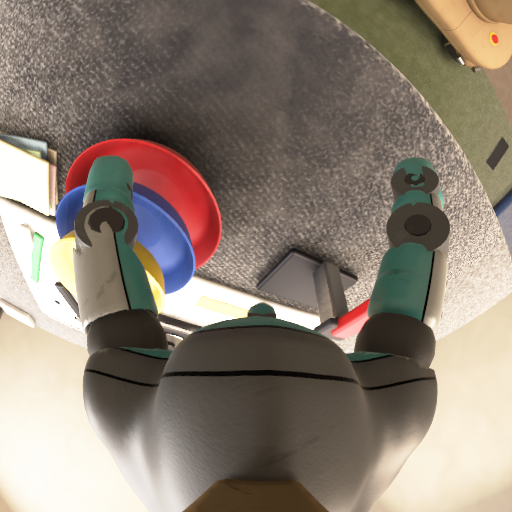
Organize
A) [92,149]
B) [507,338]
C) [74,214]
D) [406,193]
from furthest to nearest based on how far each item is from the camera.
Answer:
[507,338] > [74,214] > [92,149] > [406,193]

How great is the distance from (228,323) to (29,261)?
54.7 cm

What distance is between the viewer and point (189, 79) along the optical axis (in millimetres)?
168

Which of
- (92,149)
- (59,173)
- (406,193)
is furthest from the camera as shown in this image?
(59,173)

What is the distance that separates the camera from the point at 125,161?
0.092 m

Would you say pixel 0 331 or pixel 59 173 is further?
pixel 0 331

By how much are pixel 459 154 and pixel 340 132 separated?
161mm

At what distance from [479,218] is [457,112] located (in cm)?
89.1

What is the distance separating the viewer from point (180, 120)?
0.197 metres

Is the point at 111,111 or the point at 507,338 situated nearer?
the point at 111,111

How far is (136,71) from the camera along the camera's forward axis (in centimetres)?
15.6

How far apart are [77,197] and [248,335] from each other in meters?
0.222

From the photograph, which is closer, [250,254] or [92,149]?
[92,149]

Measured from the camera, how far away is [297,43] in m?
0.143

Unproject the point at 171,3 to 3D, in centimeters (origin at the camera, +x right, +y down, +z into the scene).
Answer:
(-6.9, -20.7, 11.1)

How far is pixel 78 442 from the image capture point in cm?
118.1

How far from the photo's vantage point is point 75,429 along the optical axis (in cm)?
123.9

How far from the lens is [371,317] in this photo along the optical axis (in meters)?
0.063

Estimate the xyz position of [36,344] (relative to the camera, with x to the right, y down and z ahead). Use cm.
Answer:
(-198.9, 80.2, 144.6)

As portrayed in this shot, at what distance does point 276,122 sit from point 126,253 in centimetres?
19.1

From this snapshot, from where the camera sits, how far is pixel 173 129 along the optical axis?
20.4 centimetres

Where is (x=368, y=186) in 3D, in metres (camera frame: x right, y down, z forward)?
(0.127, -0.079, 0.246)

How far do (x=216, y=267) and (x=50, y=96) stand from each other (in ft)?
1.062
